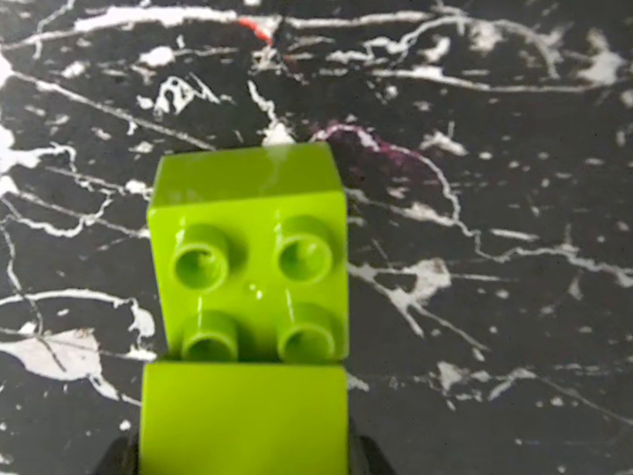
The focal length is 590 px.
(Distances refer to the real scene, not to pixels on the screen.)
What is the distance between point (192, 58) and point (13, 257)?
0.054 meters

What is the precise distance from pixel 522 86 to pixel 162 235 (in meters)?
0.068

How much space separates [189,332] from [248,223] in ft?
0.059

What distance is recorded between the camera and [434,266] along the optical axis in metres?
0.127

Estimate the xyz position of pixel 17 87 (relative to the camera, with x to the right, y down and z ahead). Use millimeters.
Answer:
(-53, -25, 97)

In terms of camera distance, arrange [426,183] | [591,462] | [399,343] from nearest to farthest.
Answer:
[426,183]
[399,343]
[591,462]

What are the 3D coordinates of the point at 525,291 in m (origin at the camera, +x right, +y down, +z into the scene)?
(0.043, 0.009, 0.134)

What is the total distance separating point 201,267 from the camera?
0.297 feet

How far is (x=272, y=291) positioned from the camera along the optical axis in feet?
0.305

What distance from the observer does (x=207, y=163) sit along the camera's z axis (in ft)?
0.331

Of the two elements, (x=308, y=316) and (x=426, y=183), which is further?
(x=426, y=183)

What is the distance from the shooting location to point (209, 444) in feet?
0.292

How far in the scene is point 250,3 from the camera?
0.095 meters

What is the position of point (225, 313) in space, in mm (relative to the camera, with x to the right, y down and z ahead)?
(-15, 11, 93)

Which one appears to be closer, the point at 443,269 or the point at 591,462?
the point at 443,269

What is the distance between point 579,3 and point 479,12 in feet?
0.055

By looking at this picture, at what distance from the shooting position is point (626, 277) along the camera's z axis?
0.442ft

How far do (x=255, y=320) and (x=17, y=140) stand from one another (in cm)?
5.4

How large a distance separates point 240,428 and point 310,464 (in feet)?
0.036

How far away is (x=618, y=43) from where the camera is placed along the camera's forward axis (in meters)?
0.107

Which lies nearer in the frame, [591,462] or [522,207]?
[522,207]

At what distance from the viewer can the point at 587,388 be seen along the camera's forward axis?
150 millimetres

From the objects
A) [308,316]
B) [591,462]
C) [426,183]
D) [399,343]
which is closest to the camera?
[308,316]
